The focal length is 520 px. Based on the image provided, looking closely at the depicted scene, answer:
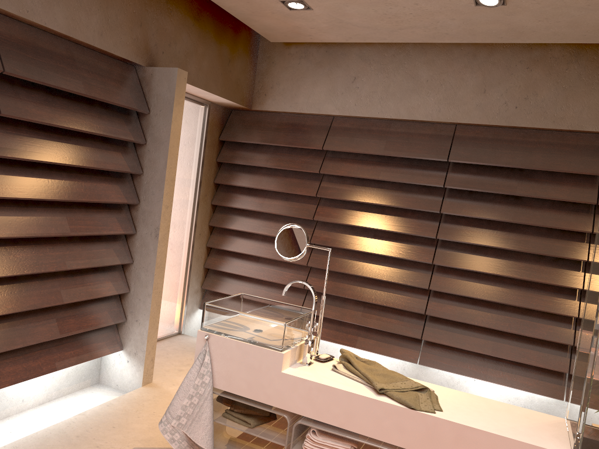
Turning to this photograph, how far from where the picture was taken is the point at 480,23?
3133 millimetres

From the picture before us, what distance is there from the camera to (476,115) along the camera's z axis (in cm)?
375

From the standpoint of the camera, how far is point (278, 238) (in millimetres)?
2518

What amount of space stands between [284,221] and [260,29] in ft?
4.98

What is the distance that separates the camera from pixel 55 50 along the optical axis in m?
2.69

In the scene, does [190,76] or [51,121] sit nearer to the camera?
[51,121]

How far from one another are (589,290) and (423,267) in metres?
1.99

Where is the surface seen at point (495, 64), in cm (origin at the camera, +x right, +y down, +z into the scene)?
(140, -114, 369)

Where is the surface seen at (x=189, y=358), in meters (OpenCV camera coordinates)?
(-0.83, 1.01, 3.91)

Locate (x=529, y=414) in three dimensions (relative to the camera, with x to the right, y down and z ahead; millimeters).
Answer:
(894, 739, 2021)

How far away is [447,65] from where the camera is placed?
3.82 metres

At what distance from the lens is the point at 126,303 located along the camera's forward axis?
332 cm

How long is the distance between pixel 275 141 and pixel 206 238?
106cm

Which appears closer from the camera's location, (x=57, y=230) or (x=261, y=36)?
(x=57, y=230)

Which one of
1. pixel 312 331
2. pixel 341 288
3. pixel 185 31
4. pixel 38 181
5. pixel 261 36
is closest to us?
pixel 312 331

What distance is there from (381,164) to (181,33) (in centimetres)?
173

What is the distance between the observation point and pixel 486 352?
366 cm

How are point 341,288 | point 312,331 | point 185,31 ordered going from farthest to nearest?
point 341,288 > point 185,31 > point 312,331

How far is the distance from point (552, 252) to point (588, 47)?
4.56 ft

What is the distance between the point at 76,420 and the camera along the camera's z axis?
2.74m

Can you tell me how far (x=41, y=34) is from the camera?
104 inches

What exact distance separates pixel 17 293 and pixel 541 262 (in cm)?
323
